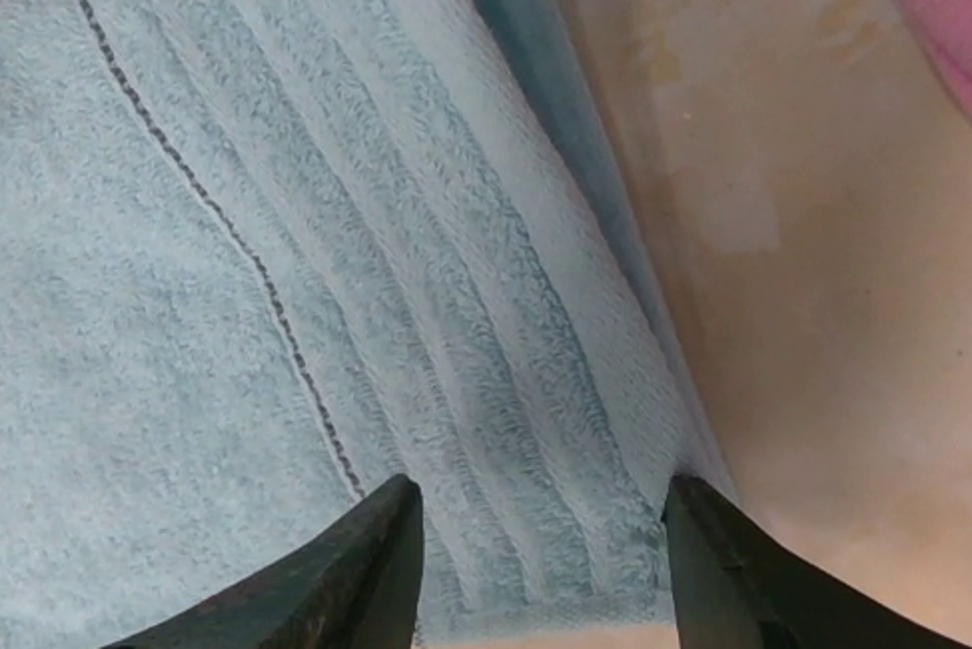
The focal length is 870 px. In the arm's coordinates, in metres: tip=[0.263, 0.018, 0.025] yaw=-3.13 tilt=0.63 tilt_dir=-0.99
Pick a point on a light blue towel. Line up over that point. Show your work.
Light blue towel: at (176, 272)
Where the gripper would land: (571, 467)
Error right in the image ≈ -0.084 m
Error up in the image ≈ 0.029 m
Image right, in the arm's axes = (cos(yaw), sin(yaw)) = (cos(-3.13), sin(-3.13)) = (-1.000, -0.012)
Image up, in the arm's axes = (-sin(yaw), cos(yaw)) = (0.012, -1.000)
Move = error right × image right + error up × image up = -0.084 × (-1.000, -0.012) + 0.029 × (0.012, -1.000) = (0.084, -0.028) m
Goal = tip + move = (0.263, 0.018) + (0.084, -0.028) = (0.347, -0.010) m
Length of the move = √(0.084² + (-0.028)²) = 0.089 m
Lined up before moving (within 0.02 m)? 0.089 ≥ 0.02, so no
